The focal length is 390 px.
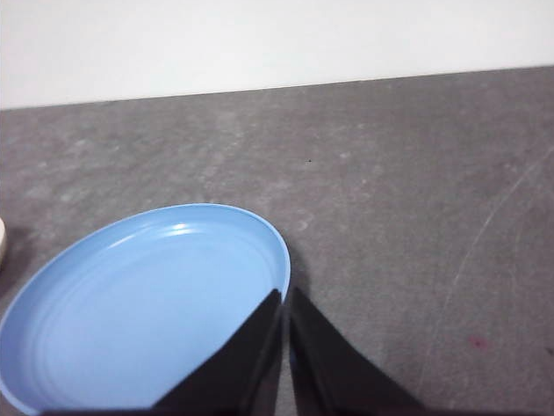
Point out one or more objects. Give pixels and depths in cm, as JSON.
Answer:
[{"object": "blue plate", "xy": [145, 304], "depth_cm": 30.1}, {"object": "white plate", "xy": [0, 243], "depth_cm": 35.8}]

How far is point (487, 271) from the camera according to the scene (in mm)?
280

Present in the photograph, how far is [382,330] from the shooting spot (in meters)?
0.252

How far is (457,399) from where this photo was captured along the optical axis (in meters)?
0.209

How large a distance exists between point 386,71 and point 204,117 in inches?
12.46

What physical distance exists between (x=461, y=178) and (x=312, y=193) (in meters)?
0.145

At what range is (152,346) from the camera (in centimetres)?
26.7

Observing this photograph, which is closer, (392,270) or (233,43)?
(392,270)

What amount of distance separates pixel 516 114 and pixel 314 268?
1.174ft

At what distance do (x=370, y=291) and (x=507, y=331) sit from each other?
3.34 inches

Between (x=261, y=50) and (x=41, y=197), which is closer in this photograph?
(x=41, y=197)

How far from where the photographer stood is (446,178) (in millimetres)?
388

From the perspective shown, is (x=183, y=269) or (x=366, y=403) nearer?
(x=366, y=403)

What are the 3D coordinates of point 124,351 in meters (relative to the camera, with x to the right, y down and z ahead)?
(-0.101, 0.095, 0.267)

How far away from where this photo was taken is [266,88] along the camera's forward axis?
71.9 cm

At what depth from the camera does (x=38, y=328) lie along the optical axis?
28.4 cm

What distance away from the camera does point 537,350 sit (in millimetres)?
225

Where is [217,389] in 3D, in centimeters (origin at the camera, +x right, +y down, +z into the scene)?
(-1.1, 3.3, 7.2)
